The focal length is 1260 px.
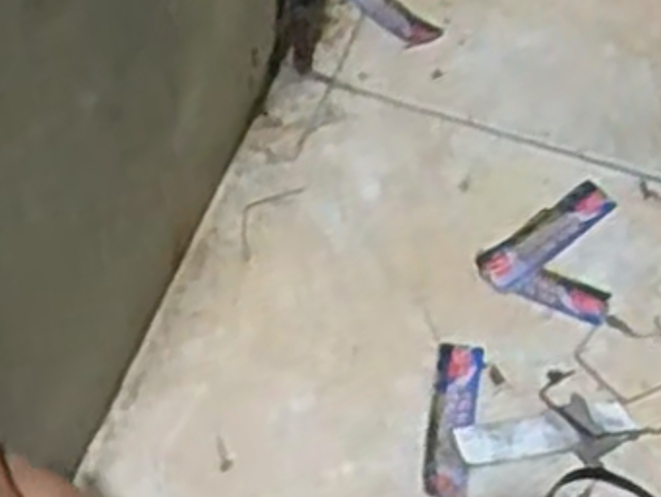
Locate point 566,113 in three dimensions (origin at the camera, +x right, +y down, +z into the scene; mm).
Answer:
(148, -85, 804)

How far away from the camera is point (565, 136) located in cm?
79.7

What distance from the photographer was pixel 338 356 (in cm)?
68.7

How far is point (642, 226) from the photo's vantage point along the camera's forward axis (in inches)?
29.59

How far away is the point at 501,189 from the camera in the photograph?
0.760 m

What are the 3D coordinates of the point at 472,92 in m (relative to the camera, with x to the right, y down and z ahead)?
(0.089, -0.099, 0.806)

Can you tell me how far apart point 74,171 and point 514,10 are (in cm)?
44.5

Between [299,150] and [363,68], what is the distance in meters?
0.081

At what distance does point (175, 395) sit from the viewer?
26.26 inches

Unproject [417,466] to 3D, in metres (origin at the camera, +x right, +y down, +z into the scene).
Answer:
(0.044, 0.112, 0.647)

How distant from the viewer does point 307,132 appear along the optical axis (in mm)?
783

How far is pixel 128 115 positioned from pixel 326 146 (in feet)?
0.823

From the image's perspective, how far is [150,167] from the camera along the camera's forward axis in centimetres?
59.4

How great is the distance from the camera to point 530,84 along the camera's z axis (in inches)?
32.12

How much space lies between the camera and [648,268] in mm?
731

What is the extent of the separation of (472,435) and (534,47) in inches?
11.61
